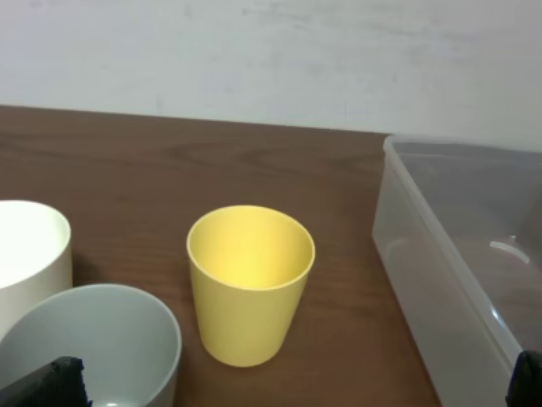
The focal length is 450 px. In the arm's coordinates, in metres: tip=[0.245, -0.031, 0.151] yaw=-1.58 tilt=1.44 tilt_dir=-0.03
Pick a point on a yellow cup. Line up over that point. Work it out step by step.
Yellow cup: at (248, 241)
Where the gripper would land: below the picture
Gap right in the picture ≈ -0.011 m
Gap up in the picture ≈ 0.181 m
Picture right, in the arm's axes = (cos(yaw), sin(yaw)) = (cos(-1.58), sin(-1.58)) = (-0.009, -1.000)
Picture up, in the arm's axes = (-sin(yaw), cos(yaw)) = (1.000, -0.009)
Move = gap right × picture right + gap up × picture up = -0.011 × (-0.009, -1.000) + 0.181 × (1.000, -0.009) = (0.181, 0.009) m
Goal = tip + move = (0.245, -0.031) + (0.181, 0.009) = (0.426, -0.022) m
Length of the move = √(0.181² + 0.009²) = 0.181 m
Lined up before the move (within 0.02 m)? 0.181 ≥ 0.02, so no
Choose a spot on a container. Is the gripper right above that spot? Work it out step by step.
Container: at (482, 214)
Where the gripper would land: below the picture
Gap right in the picture ≈ 0.209 m
Gap up in the picture ≈ 0.299 m
Picture right, in the arm's axes = (cos(yaw), sin(yaw)) = (cos(-1.58), sin(-1.58)) = (-0.009, -1.000)
Picture up, in the arm's axes = (-sin(yaw), cos(yaw)) = (1.000, -0.009)
Move = gap right × picture right + gap up × picture up = 0.209 × (-0.009, -1.000) + 0.299 × (1.000, -0.009) = (0.297, -0.212) m
Goal = tip + move = (0.245, -0.031) + (0.297, -0.212) = (0.542, -0.243) m
Length of the move = √(0.297² + (-0.212)²) = 0.365 m
Lined up (within 0.02 m)? 0.365 ≥ 0.02, so no
